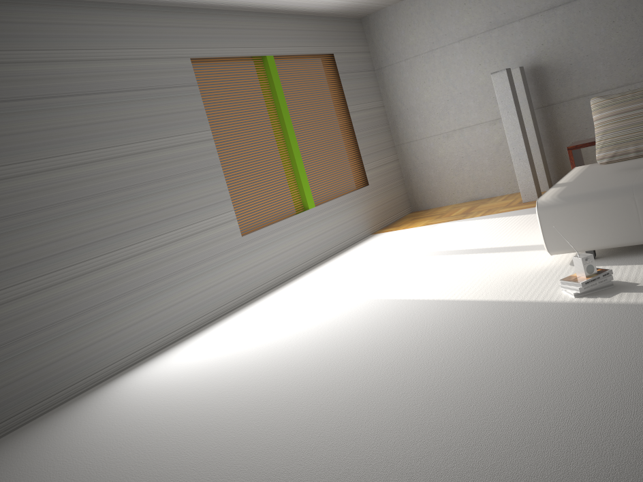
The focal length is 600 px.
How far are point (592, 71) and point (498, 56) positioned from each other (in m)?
1.26

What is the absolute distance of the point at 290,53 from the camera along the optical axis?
24.7ft

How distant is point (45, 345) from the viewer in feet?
15.0

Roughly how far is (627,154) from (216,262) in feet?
12.9

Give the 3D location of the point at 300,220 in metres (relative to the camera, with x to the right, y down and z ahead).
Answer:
(-0.26, -0.25, 7.23)

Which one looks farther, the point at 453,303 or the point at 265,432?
the point at 453,303

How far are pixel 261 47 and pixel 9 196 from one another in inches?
143

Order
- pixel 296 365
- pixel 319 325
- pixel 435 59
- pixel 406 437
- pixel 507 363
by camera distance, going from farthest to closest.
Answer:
pixel 435 59 > pixel 319 325 > pixel 296 365 > pixel 507 363 > pixel 406 437

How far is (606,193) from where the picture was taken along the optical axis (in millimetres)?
4214

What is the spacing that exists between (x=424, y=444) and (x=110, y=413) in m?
2.42

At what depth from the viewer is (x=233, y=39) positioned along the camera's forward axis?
22.0 feet

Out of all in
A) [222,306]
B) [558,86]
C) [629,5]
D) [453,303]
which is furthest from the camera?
[558,86]

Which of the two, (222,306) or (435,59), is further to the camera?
(435,59)

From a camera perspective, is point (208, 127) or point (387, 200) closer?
point (208, 127)

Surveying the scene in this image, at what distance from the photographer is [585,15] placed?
7435 mm

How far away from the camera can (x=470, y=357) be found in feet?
11.0

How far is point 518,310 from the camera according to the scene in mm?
3859

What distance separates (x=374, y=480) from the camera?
8.03ft

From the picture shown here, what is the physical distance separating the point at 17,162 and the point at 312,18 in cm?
479

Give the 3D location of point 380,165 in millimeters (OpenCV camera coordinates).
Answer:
(883, -1139, 8955)

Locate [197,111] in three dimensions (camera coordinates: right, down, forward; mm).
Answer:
(-1267, -1323, 6115)

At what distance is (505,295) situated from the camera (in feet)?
13.9

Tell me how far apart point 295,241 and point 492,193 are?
11.0 feet
